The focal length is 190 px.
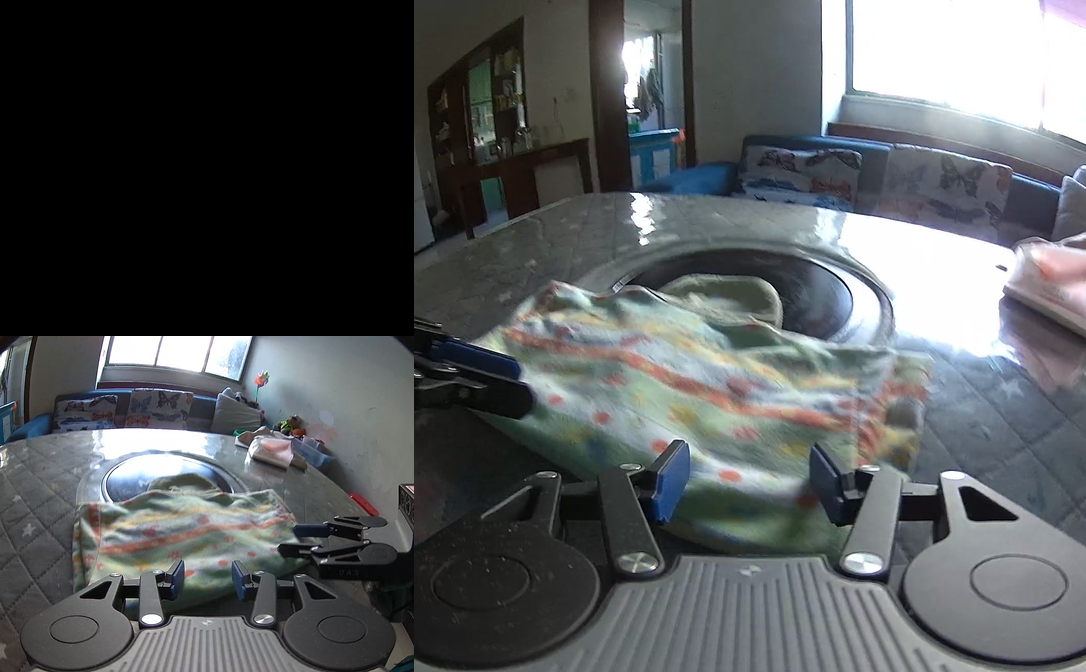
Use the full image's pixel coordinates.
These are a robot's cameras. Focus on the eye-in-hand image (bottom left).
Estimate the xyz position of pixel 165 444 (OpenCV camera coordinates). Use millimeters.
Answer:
(-113, -194, 475)

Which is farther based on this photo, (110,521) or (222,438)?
(222,438)

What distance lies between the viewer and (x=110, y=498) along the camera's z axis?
258mm

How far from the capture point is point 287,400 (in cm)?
187.6

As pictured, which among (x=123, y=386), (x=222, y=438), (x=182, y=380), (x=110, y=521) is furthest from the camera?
(x=182, y=380)

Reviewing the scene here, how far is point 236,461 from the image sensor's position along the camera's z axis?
48.4cm

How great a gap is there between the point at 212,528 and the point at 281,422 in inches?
87.30

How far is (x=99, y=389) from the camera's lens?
134.5 cm

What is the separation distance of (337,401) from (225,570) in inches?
81.75

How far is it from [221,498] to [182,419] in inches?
67.58

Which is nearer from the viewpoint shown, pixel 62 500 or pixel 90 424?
pixel 62 500

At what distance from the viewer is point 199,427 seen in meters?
1.878

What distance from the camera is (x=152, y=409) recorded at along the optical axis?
60.37 inches

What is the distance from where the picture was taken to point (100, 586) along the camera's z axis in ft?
0.252

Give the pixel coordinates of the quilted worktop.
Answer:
[39,491]

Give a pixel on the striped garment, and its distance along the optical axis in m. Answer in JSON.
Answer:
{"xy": [181, 532], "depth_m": 0.208}

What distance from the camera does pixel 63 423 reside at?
3.754ft

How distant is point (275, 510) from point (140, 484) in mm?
225

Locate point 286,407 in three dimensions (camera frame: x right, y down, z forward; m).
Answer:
(0.950, -1.336, 1.925)
